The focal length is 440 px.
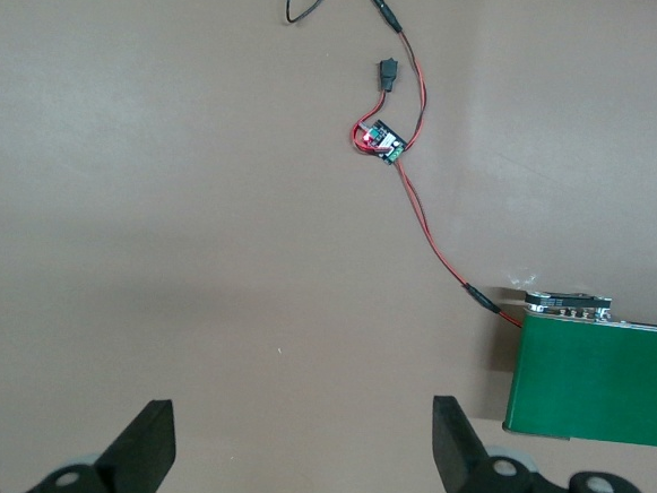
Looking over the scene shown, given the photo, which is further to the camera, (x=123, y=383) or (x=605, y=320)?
(x=123, y=383)

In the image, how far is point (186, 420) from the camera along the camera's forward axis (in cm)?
60.7

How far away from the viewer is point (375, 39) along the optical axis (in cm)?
54.3

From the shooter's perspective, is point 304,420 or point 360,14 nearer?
point 360,14

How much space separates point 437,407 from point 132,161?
1.729 feet

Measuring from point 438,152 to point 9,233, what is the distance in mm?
567

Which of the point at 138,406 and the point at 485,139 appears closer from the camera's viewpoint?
the point at 485,139

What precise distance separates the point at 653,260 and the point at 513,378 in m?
0.257

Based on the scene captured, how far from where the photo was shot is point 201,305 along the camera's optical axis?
1.924 feet

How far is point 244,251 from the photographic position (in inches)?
22.75

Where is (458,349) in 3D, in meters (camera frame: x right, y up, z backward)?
(0.178, -0.142, -0.599)

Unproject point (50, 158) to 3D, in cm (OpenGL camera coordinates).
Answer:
(-35.6, 11.2, -55.9)

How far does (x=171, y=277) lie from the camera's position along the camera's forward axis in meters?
0.581

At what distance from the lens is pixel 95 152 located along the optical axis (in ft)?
1.832

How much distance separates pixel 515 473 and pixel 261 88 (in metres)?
0.530

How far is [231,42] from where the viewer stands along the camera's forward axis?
21.34 inches

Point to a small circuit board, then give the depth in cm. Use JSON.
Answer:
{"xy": [379, 140], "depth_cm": 55.0}

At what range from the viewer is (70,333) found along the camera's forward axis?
1.933 ft
